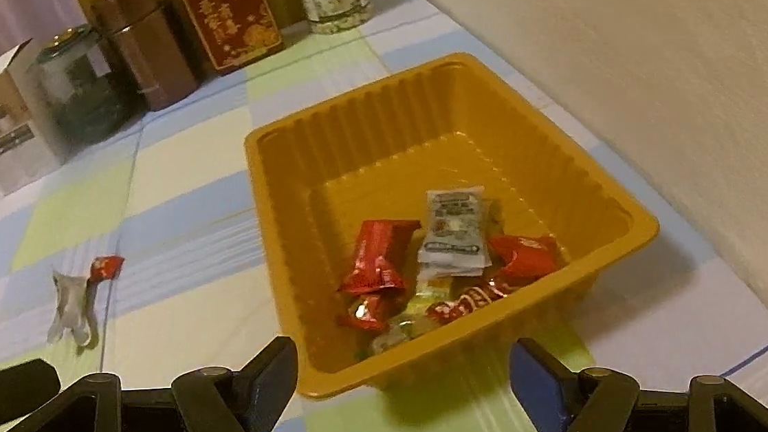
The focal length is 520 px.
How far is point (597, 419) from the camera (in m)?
0.075
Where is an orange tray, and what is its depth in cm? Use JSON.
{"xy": [364, 153], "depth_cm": 45.5}
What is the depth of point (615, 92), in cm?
36.9
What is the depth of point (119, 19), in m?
0.591
